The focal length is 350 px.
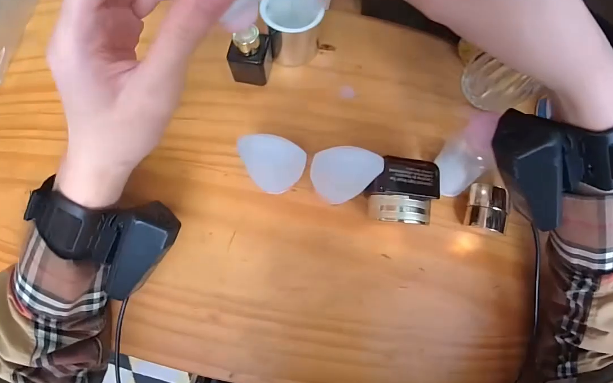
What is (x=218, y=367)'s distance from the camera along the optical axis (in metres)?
0.236

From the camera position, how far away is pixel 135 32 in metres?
0.145

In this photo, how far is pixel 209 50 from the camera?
0.263 m

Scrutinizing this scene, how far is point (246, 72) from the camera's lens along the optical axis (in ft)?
0.794

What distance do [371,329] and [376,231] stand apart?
0.074 m

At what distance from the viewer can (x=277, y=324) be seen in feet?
0.796

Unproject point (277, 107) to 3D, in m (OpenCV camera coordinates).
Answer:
(-0.021, -0.065, 0.261)

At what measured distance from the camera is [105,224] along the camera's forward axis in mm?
186

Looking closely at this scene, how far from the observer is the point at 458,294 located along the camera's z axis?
0.814 ft

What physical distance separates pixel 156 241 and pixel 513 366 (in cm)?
30.8

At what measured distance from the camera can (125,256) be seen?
188 millimetres

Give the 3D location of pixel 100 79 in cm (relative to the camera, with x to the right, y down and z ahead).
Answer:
(-8.7, -5.1, 12.5)

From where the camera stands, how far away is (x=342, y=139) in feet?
0.849

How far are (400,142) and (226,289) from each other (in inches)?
6.80

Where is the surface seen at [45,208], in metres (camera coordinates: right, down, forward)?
(-0.149, 0.006, 0.157)
